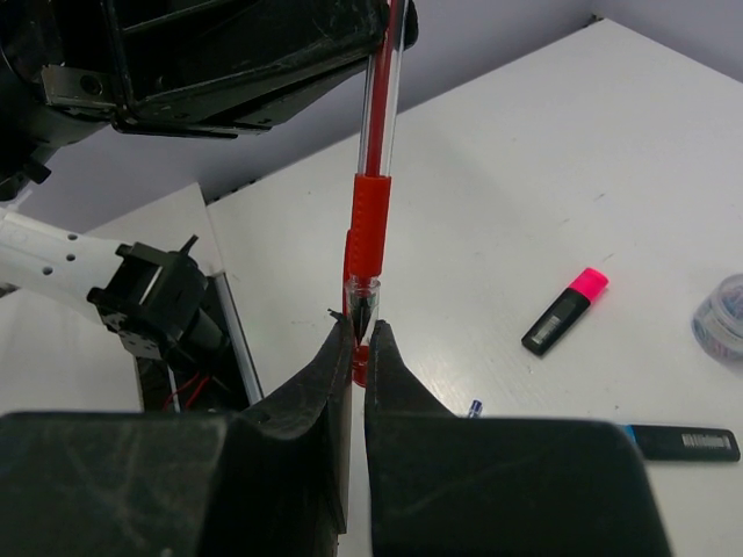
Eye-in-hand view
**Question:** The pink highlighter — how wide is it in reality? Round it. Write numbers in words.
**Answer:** Three centimetres.

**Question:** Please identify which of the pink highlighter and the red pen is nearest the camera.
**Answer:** The red pen.

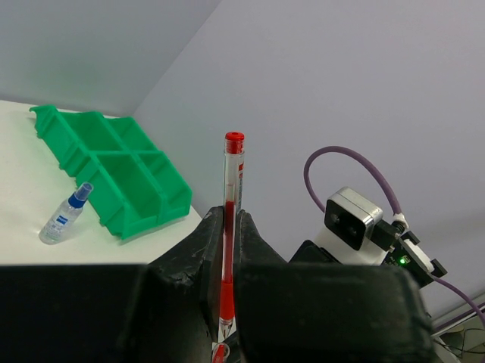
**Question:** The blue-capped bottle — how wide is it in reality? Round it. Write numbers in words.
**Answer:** Three centimetres.

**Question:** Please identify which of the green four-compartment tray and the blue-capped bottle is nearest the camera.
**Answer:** The blue-capped bottle.

